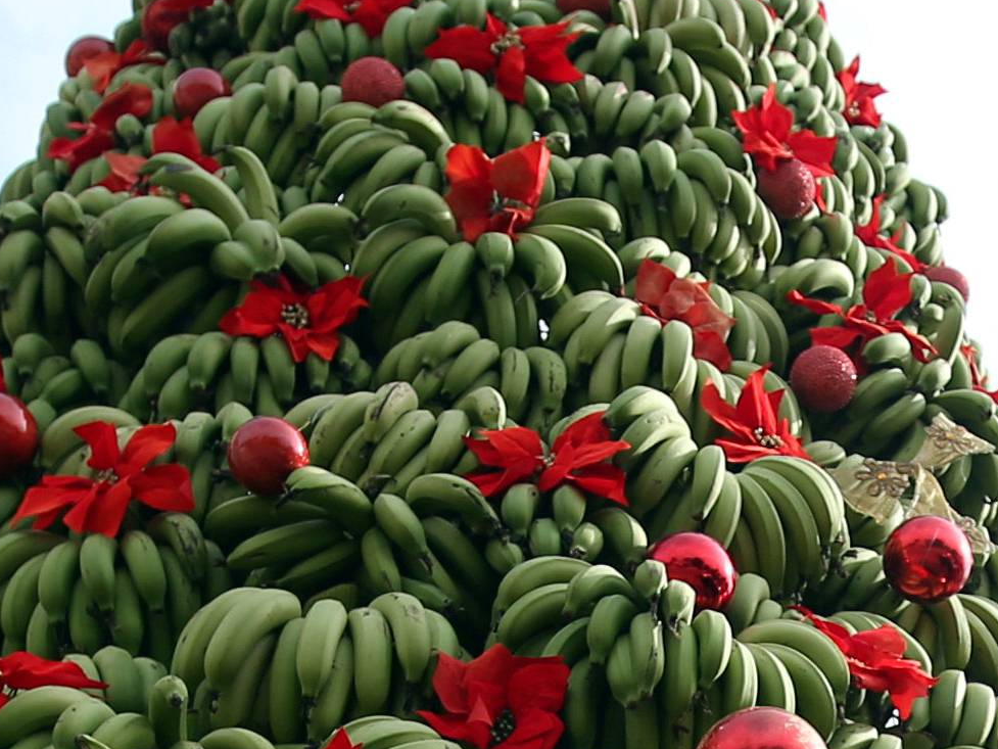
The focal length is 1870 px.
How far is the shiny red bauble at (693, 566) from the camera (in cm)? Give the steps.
Edge pixels: (665, 536), (728, 603)
Physical span ≈ 13.6 cm
Apparent span = √((728 - 665)² + (603 - 536)²) = 92 px
Depth = focal length · physical span / apparent span = 1870 · 13.6 / 92 = 276.4 cm
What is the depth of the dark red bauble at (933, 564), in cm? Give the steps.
Edge pixels: (882, 559), (973, 559)
Physical span ≈ 15.1 cm
Apparent span = 973 - 882 = 91 px
Depth = focal length · physical span / apparent span = 1870 · 15.1 / 91 = 310.3 cm
